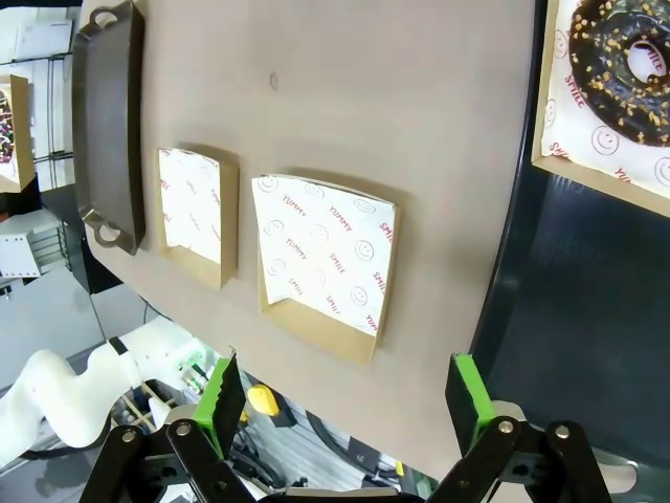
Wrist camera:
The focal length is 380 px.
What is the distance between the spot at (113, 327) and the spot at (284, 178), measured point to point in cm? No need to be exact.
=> 404 centimeters
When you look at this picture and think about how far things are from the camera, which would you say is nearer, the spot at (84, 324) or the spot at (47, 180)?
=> the spot at (47, 180)
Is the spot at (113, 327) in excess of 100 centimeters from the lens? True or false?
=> true
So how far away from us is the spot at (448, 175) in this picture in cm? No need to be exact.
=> 26 centimeters
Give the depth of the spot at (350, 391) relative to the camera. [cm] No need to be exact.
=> 38 centimeters
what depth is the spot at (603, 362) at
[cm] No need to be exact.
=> 22 centimeters
